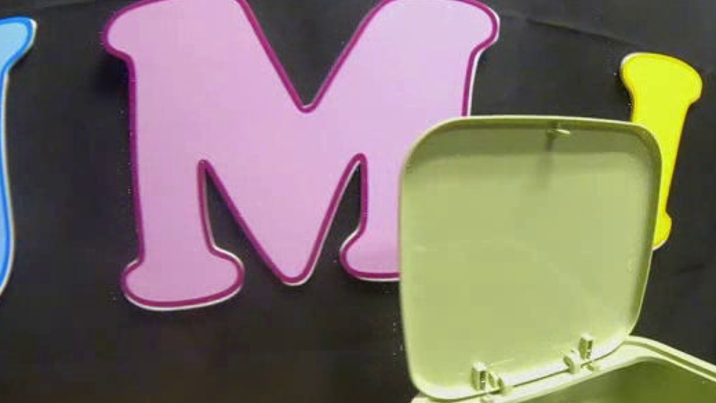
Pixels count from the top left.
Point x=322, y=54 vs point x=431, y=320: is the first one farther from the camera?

Yes.

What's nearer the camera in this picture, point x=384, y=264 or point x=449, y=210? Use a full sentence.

Checking point x=384, y=264 against point x=449, y=210, the one with less depth is point x=449, y=210.

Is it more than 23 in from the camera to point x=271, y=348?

No.

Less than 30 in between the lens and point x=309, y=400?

Yes.

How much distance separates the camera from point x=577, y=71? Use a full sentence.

The depth of point x=577, y=71 is 16.4 in.

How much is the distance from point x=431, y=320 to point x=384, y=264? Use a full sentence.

A string stretched from point x=431, y=320 to point x=384, y=264 would measure 6.4 in.

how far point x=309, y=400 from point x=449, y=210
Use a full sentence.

In the real scene, point x=309, y=400 and point x=449, y=210 are separated by 12.9 in, point to point.

